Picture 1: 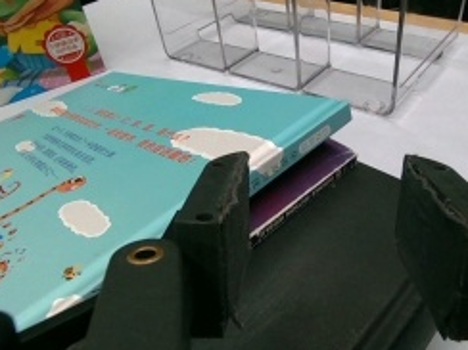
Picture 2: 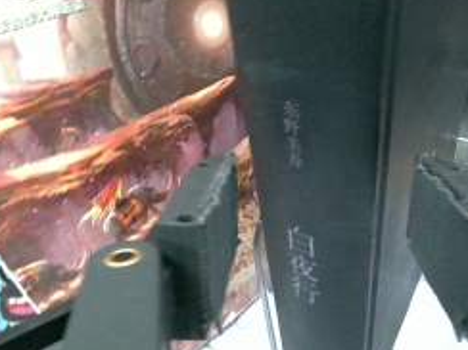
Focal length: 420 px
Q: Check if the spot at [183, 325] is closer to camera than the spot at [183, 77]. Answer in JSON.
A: {"estimate": true}
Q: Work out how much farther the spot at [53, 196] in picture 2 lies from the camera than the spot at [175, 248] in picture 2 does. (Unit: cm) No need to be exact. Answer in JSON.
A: {"estimate_cm": 10}
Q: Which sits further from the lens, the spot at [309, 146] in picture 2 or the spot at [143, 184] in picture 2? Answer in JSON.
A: {"estimate": "spot at [143, 184] in picture 2"}
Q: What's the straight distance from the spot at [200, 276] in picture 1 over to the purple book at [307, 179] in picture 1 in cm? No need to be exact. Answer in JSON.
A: {"estimate_cm": 12}
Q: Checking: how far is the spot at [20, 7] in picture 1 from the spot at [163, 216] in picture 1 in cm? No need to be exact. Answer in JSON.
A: {"estimate_cm": 30}
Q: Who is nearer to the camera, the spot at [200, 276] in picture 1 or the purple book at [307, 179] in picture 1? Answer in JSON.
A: {"estimate": "spot at [200, 276] in picture 1"}
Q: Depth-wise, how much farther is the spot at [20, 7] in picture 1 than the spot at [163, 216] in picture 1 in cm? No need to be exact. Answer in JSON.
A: {"estimate_cm": 21}
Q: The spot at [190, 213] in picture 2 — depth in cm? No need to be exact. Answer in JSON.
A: {"estimate_cm": 8}
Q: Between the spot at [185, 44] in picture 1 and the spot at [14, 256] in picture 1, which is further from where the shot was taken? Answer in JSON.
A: {"estimate": "spot at [185, 44] in picture 1"}
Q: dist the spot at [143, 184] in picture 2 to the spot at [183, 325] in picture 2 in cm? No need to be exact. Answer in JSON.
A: {"estimate_cm": 13}
